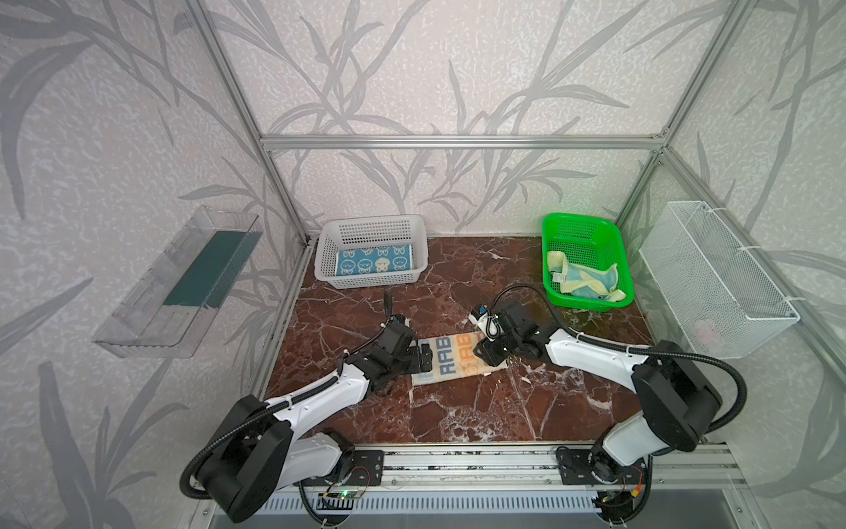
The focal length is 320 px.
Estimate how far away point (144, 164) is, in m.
0.621
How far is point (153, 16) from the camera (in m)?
0.640
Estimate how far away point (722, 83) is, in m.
0.793
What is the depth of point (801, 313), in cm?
59.4
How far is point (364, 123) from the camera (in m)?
0.945
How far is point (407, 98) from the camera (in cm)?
89.6
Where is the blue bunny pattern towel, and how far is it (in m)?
(383, 258), 1.146 m
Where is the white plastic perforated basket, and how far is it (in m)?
(391, 250), 1.171 m
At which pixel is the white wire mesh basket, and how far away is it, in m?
(732, 311), 0.625 m
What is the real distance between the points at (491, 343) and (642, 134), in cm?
77.4
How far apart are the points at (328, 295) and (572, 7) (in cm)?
102.1
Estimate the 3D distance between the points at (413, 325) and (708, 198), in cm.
85.9
